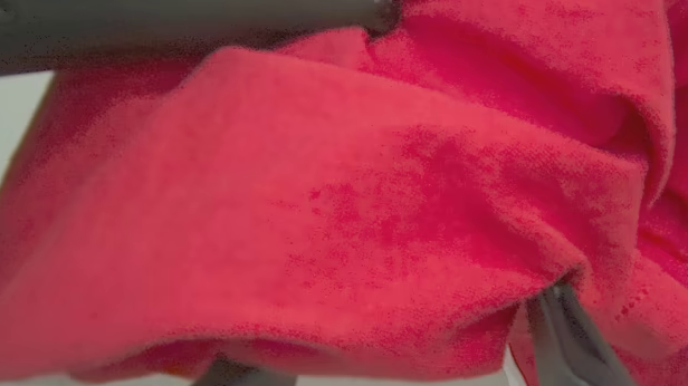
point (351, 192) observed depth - 8 centimeters
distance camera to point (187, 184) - 8 centimeters
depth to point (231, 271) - 7 centimeters
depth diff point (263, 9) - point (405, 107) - 2 centimeters
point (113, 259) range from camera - 8 centimeters
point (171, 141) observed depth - 8 centimeters
